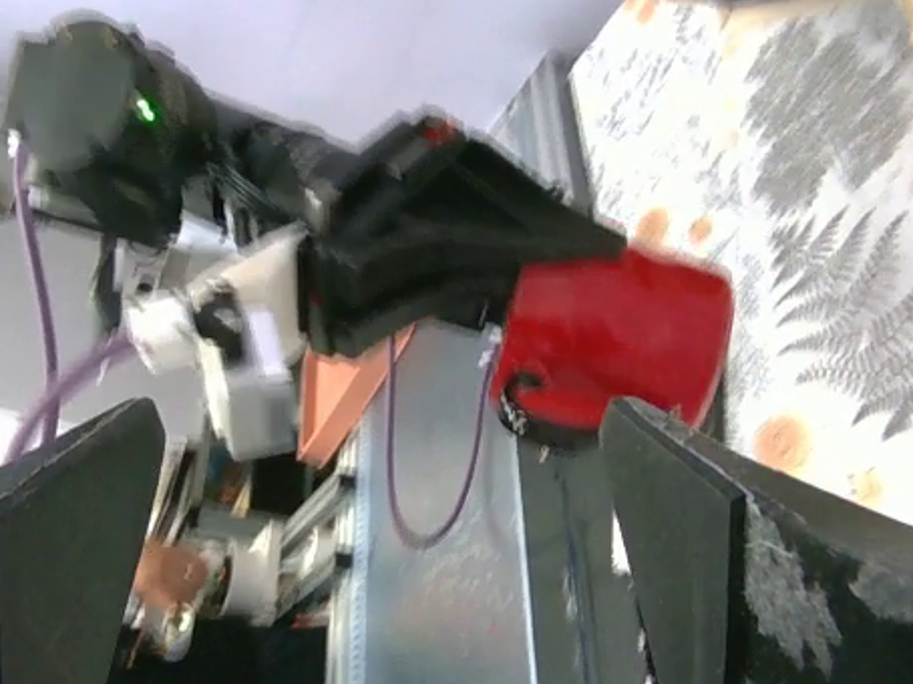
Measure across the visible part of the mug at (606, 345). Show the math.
Actual span ≈ 10.0 cm
Endpoints: (495, 366), (733, 323)
Span in pixels = √((733 - 495)² + (366 - 323)²) = 242 px
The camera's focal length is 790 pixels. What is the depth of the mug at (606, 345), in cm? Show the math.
Distance = focal length · actual span / span in pixels = 790 · 10.0 / 242 = 32.6 cm
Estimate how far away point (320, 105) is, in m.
0.921
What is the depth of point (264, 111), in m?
0.926
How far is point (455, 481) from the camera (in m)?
0.795
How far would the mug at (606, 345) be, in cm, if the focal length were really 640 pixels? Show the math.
Distance = focal length · actual span / span in pixels = 640 · 10.0 / 242 = 26.4 cm
